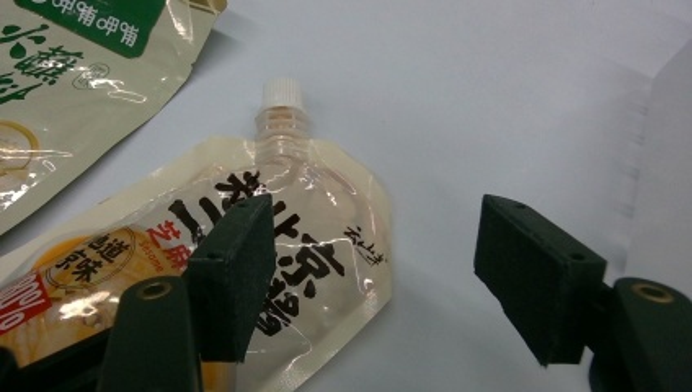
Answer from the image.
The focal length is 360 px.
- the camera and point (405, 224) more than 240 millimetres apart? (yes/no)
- No.
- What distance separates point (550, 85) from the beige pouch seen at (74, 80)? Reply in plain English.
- Roughly 237 millimetres.
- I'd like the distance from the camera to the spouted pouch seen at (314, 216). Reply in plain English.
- Depth: 139 millimetres.
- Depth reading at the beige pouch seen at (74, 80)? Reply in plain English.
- 153 millimetres or so.
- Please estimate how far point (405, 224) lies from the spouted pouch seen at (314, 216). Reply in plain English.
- My estimate is 37 millimetres.
